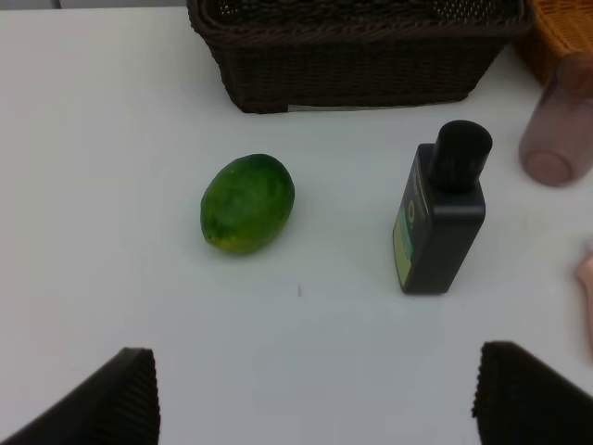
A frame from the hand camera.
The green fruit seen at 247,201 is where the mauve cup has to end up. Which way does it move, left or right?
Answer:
Left.
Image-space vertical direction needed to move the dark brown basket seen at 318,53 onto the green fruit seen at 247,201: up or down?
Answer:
Down.
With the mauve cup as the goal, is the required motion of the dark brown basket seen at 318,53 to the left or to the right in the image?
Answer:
Right.
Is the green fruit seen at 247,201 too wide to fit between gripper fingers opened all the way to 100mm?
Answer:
No.
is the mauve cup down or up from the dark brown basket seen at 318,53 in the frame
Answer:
Down.
